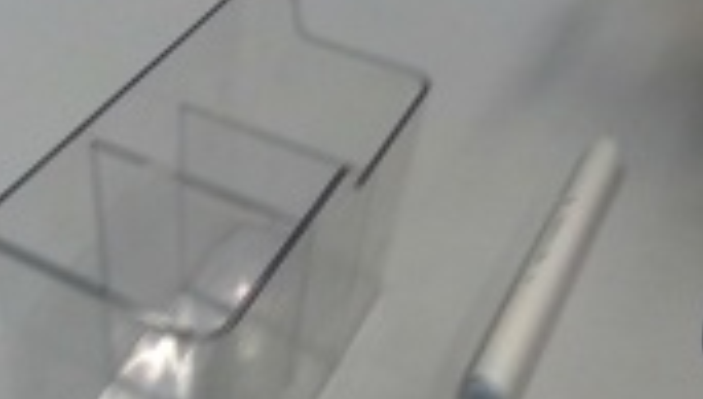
- How far into the scene is the spot at [211, 269], counting from the camera? Reply in plain English.
- The camera is separated from the spot at [211, 269] by 272mm.
- From the viewpoint of this shot, is the spot at [544, 310] under 100mm away? True or false?
- false
- How far off is the spot at [18, 195] from whoever took this picture? Reply in plain English.
- As far as I can tell, the spot at [18, 195] is 191mm from the camera.
- Please tell me whether the spot at [100, 133] or the spot at [676, 187] is farther from the camera. Reply in plain English.
- Of the spot at [100, 133] and the spot at [676, 187], the more distant from the viewpoint is the spot at [676, 187].
- The spot at [18, 195] to the spot at [470, 104], how far? Reply in plain English.
- A string stretched from the spot at [18, 195] to the spot at [470, 104] would measure 258mm.
- From this vantage point, how far off is the spot at [470, 104]? Reply in plain English.
- Relative to the camera, the spot at [470, 104] sits at a depth of 413mm.
- The spot at [577, 100]: more than 200mm from the lens or not? True or false?
- true
